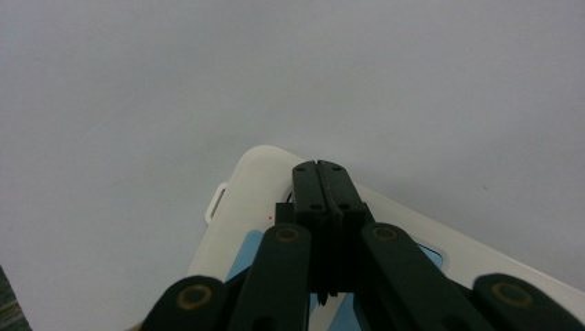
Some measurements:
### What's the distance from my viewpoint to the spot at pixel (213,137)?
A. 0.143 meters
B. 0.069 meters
A.

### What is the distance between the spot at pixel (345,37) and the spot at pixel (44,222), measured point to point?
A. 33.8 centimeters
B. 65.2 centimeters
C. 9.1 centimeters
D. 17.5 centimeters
D.

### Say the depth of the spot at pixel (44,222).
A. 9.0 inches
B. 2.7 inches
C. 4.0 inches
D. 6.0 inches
D.

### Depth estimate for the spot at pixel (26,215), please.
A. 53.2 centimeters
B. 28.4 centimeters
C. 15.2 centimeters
C.

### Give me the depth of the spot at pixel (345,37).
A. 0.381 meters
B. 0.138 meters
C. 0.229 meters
B.

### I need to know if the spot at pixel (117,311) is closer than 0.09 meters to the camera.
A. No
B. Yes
A.

